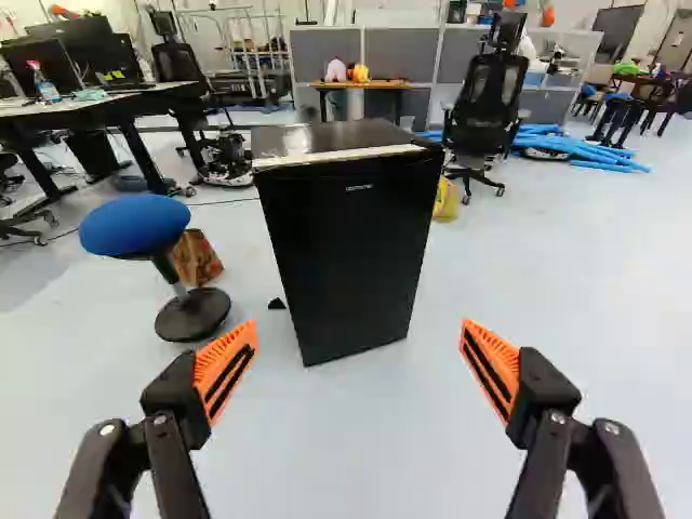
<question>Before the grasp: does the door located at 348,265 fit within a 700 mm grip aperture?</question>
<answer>yes</answer>
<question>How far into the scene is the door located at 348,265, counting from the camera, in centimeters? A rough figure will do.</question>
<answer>The camera is 75 cm from the door located at 348,265.</answer>
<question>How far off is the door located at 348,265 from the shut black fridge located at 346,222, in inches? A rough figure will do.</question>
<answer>About 6 in.</answer>
